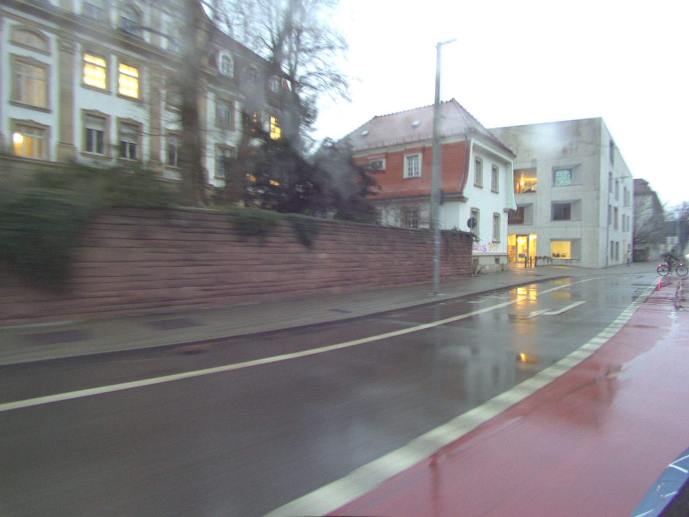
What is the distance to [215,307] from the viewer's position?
10538 mm

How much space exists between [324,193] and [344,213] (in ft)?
3.86

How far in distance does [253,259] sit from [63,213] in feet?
15.0

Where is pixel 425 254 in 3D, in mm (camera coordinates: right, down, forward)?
(3645, -151, 19215)

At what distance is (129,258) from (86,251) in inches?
32.7

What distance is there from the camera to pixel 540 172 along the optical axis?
141 ft

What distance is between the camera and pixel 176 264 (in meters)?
9.98

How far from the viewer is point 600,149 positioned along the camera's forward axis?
130 ft

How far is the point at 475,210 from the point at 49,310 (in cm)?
2314

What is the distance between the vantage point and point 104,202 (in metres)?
8.84

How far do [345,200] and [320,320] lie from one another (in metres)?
7.50

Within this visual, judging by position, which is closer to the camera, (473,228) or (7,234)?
(7,234)

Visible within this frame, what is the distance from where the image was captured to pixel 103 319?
8741mm

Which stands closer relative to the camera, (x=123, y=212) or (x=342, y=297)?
(x=123, y=212)

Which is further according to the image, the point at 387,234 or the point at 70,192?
the point at 387,234

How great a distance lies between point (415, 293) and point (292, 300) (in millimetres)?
4478

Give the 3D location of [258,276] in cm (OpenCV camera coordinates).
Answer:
(-236, 47, 1167)

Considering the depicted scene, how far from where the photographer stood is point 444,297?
45.8 ft

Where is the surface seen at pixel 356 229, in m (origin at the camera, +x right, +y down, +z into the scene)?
(0.43, -0.97, 15.03)

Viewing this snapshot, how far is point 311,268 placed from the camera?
13323mm

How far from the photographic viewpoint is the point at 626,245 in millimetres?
53993

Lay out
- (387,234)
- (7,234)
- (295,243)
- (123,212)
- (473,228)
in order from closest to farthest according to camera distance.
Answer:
1. (7,234)
2. (123,212)
3. (295,243)
4. (387,234)
5. (473,228)

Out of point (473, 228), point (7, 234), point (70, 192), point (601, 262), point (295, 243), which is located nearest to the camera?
point (7, 234)
